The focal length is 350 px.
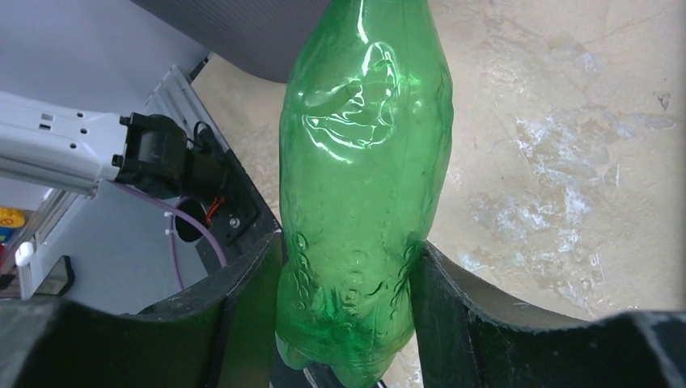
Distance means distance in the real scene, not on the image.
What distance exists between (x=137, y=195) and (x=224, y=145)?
0.702ft

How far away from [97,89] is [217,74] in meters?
0.22

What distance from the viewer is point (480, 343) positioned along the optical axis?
6.7cm

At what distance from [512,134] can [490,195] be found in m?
0.06

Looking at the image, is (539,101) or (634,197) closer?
(634,197)

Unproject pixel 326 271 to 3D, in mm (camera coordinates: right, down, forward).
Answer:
(-8, 24, 115)

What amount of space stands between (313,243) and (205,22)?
361mm

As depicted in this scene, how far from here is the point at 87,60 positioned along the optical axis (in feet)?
1.88

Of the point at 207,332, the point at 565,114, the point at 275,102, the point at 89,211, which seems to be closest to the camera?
the point at 207,332

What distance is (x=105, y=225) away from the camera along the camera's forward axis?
65.2cm

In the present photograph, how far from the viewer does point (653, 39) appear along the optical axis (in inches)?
11.57

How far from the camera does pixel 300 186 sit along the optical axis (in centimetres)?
11.0

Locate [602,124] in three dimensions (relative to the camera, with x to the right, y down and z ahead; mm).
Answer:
(217, -64, 298)

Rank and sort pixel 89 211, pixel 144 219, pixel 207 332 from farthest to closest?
pixel 89 211 > pixel 144 219 > pixel 207 332

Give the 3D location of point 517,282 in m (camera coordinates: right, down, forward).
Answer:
(0.145, 0.072, 0.302)

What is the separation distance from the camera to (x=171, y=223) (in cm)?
54.2

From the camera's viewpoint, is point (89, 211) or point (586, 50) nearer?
point (586, 50)

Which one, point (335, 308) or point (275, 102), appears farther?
point (275, 102)

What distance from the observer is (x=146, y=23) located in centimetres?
58.2

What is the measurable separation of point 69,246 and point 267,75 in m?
0.57

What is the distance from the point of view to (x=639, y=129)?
28.4 centimetres

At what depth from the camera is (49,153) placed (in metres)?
0.33

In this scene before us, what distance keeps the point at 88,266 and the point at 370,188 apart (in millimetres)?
744
